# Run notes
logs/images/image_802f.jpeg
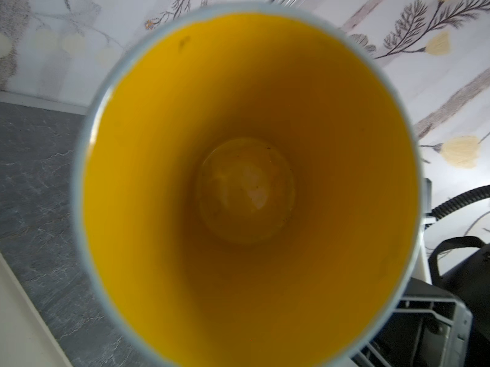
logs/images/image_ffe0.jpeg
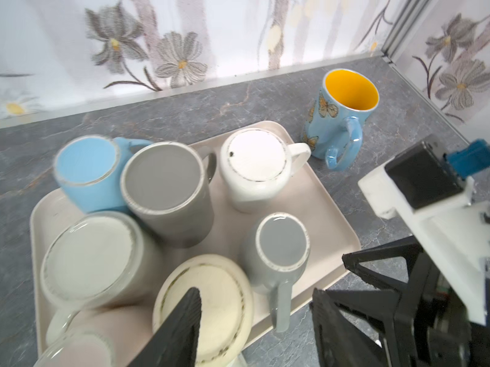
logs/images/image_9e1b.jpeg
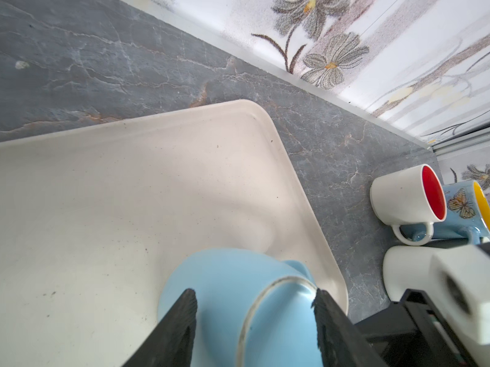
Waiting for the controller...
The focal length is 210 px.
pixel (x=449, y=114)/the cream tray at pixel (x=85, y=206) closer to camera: the cream tray at pixel (x=85, y=206)
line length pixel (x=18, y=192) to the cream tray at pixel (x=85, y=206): 3 centimeters
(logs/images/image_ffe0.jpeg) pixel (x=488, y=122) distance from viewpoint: 44 centimeters
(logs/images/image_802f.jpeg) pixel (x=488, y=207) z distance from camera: 43 centimeters
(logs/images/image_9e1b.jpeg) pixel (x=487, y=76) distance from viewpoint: 39 centimeters
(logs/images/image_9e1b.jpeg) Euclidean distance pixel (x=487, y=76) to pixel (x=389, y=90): 20 centimeters
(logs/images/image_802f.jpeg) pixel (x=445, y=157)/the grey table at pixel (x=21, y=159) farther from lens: pixel (x=445, y=157)
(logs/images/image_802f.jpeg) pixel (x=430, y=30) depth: 43 centimeters
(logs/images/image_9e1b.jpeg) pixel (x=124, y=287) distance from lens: 15 centimeters
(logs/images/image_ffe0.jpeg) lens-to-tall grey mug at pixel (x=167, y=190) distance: 19 centimeters
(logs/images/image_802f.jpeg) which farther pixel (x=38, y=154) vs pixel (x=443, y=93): pixel (x=443, y=93)
